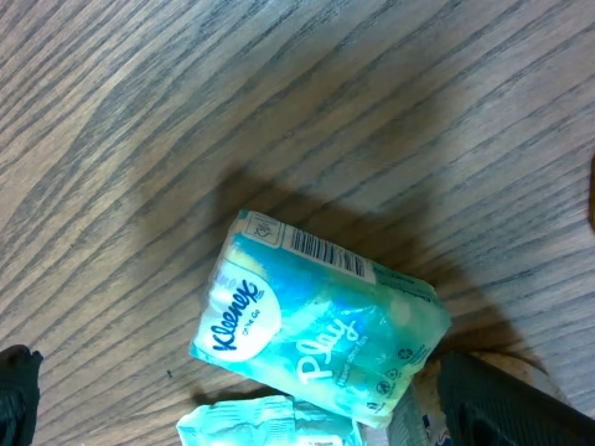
Report the depth value at the Kleenex pack @ x=314, y=328.

Around 128 mm

What's the lateral misalignment of the Kleenex pack @ x=314, y=328 relative to the jaws?

Right by 21 mm

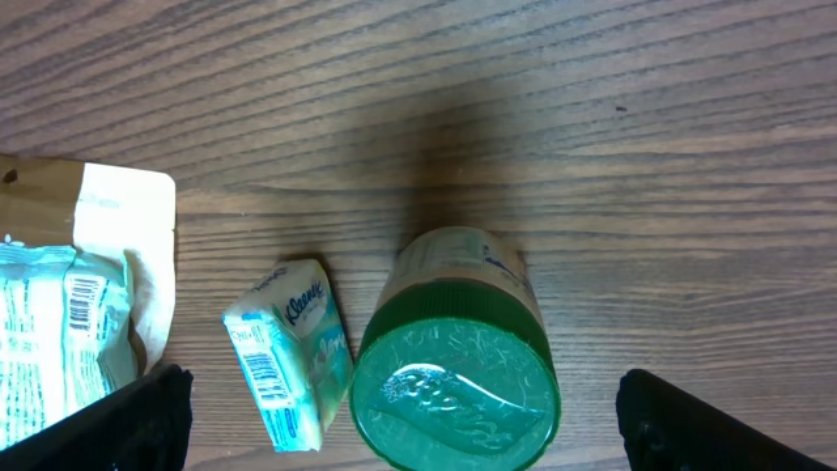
Report the depth value at the green lid @ x=455, y=373.

Around 124 mm

What's the lateral misalignment of the small Kleenex pack @ x=285, y=351 relative to the jaws?

Left by 52 mm

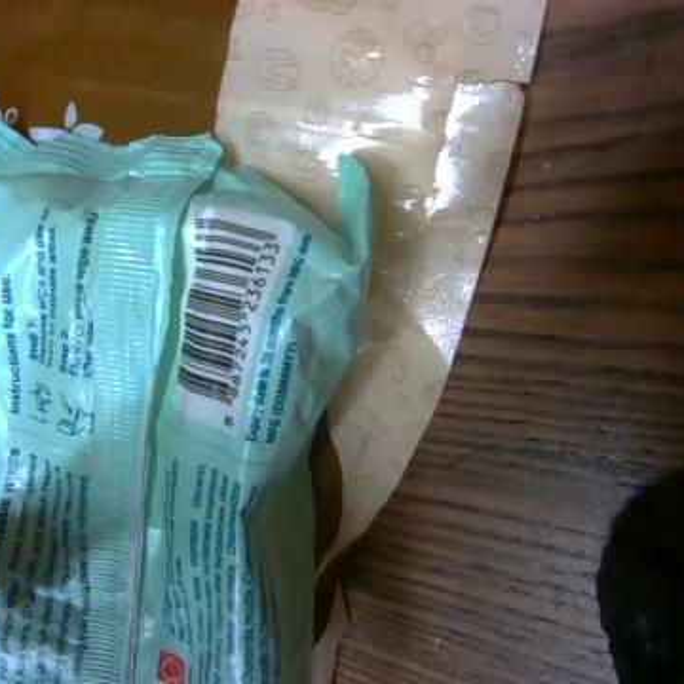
Report the depth value at the barcode @ x=227, y=312.

Around 83 mm

What's the lateral misalignment of the green packet @ x=141, y=380 relative to the jaws?

Left by 23 mm

